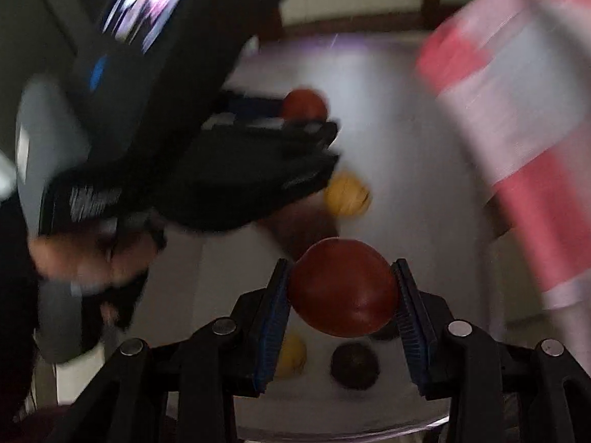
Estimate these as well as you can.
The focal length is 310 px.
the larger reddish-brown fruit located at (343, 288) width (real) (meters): 0.039
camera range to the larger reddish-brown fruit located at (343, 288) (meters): 0.101
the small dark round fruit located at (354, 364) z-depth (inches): 8.6
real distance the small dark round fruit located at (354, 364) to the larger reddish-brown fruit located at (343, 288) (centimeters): 15.6
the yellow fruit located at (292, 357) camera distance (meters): 0.223
